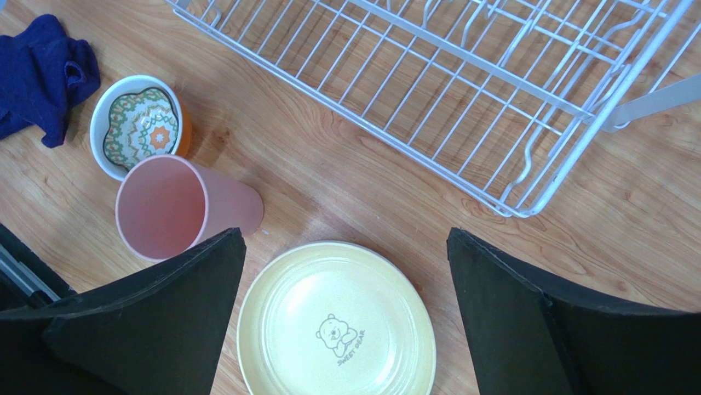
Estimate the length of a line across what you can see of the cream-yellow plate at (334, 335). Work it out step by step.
Real span ~ 19.1 cm
Edge pixels: (239, 318), (429, 318)
Span in the image = 429 - 239 = 190 px
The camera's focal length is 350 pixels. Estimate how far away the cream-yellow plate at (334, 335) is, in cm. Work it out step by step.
Distance = focal length * real span / span in the image = 350 * 19.1 / 190 = 35.2 cm
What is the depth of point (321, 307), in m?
0.366
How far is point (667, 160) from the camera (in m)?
0.319
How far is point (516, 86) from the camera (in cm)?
34.2
